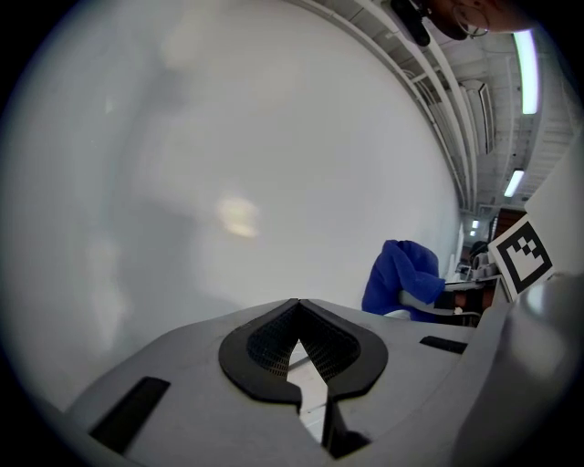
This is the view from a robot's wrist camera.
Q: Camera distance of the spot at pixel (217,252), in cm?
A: 43.5 centimetres
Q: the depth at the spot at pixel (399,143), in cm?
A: 71.9 centimetres
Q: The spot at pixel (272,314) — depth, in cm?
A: 8.0 centimetres
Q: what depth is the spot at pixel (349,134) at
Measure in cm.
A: 54.6 centimetres
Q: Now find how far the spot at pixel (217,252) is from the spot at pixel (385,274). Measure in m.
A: 0.475 metres
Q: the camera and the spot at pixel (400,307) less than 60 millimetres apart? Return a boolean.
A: False
